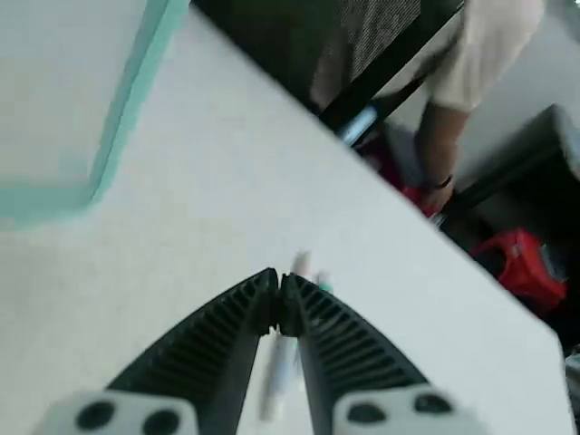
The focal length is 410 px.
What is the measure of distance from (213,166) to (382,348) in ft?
0.914

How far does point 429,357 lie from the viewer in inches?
16.52

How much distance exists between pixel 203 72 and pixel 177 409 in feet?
1.257

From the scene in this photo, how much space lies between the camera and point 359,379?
0.085 meters

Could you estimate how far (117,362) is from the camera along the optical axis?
9.07 inches

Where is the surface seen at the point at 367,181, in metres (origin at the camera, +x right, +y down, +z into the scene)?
(0.085, -0.044, 0.497)

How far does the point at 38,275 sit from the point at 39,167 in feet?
0.240

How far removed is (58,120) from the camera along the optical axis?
0.914 ft

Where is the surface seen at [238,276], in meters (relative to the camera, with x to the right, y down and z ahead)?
(-0.044, 0.044, 0.306)

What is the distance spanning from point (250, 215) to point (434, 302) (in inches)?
10.03

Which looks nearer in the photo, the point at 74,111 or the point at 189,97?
the point at 74,111

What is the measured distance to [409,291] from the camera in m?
0.446

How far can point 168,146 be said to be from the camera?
328mm

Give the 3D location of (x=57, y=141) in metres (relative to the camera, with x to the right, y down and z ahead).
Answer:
(-0.159, -0.050, 0.272)

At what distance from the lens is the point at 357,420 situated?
0.241ft

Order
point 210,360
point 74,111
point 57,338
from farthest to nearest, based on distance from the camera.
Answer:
point 74,111, point 57,338, point 210,360

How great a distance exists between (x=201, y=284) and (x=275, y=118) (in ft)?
0.740

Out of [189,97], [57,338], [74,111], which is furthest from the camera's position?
[189,97]

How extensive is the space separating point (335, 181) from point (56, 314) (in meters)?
0.300

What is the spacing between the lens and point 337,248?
1.298 feet

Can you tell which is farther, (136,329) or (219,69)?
(219,69)

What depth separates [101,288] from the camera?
0.243m
